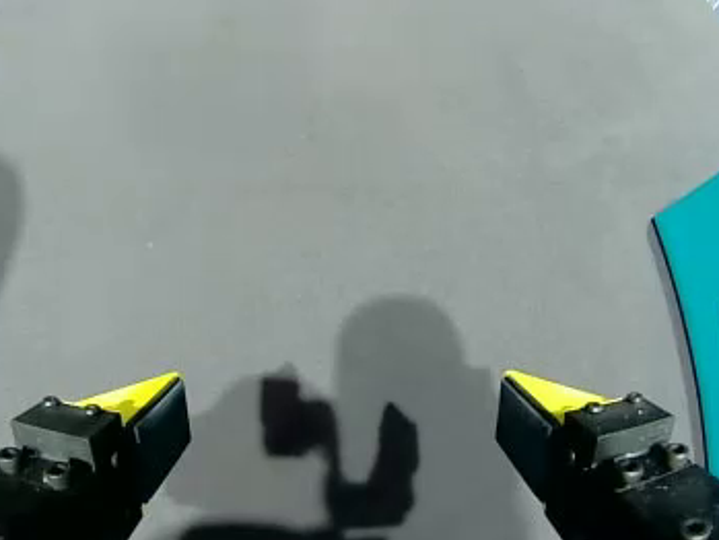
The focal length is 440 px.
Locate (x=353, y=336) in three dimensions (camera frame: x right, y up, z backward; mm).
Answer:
(-3, -38, -246)

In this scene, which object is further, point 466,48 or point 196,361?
point 466,48

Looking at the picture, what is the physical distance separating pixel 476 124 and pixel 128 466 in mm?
290

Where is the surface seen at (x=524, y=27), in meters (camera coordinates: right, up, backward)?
(0.149, 0.210, -0.324)

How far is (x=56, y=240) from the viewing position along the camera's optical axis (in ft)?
0.802

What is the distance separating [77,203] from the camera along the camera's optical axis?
0.828 feet

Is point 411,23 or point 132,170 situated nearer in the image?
point 132,170

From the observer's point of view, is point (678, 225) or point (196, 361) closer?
point (196, 361)

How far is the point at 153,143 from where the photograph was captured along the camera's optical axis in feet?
0.880

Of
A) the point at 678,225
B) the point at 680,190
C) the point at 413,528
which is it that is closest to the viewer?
the point at 413,528

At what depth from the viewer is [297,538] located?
0.697ft

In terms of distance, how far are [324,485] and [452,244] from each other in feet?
0.530

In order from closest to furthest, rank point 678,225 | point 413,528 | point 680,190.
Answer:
point 413,528 → point 678,225 → point 680,190

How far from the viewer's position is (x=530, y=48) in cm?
31.7

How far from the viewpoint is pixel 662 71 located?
1.085 ft

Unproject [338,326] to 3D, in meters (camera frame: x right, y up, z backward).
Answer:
(-0.012, -0.032, -0.247)

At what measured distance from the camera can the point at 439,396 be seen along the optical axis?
0.789 ft

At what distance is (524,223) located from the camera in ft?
0.893

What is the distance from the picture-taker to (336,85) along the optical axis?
290mm

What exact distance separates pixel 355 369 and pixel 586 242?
0.581 ft

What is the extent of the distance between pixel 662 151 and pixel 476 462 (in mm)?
294

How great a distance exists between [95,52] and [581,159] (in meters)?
0.404

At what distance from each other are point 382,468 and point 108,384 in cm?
16.8
